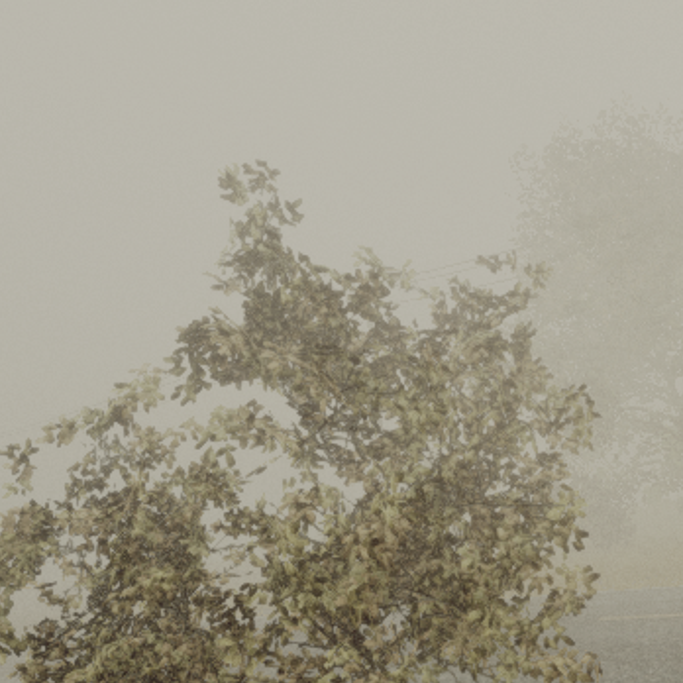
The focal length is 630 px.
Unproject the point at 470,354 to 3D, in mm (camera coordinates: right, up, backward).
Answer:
(1347, -148, -6315)

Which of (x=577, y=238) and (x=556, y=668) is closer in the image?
(x=556, y=668)

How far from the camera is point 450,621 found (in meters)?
5.37

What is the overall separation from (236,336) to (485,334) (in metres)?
2.58

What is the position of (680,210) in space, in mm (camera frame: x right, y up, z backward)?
(10702, 4098, -18669)

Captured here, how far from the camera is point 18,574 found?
18.0ft

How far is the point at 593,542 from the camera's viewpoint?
23435 millimetres

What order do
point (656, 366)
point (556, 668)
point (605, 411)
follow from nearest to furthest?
point (556, 668) → point (605, 411) → point (656, 366)

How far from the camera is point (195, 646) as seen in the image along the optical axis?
549 centimetres

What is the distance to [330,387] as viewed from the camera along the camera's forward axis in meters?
5.02

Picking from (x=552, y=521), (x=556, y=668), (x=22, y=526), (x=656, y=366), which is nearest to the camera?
(x=556, y=668)

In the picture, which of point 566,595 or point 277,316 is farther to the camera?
point 277,316

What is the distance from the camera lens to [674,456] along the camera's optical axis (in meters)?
16.8

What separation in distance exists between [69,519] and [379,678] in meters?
2.86

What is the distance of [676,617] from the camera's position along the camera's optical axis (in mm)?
9314

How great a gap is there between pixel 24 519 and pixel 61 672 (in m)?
1.34

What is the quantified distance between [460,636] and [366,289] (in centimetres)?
337

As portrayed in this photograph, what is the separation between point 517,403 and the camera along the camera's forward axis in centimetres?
695

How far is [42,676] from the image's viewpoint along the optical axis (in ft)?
17.1

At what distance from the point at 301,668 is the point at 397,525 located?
1689mm

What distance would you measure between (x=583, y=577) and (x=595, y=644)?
13.7 feet

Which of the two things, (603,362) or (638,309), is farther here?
(603,362)

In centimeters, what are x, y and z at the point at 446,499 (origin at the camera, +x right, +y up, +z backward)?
(117, -175, -666)
